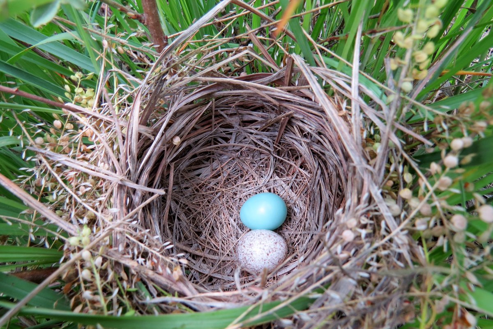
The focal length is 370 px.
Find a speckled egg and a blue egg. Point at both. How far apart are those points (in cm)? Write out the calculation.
Speckled egg: at (261, 250), depth ≈ 14.4 cm
Blue egg: at (263, 212), depth ≈ 15.4 cm
Offset across the image ≈ 1.4 cm
Depth offset = 15.4 - 14.4 = 1.0 cm
Straight-line distance = √(offset across the image² + depth offset²) = √(1.4² + 1.0²) = 1.7 cm
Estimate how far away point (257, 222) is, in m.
0.155
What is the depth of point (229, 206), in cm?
17.3
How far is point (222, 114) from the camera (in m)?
0.157
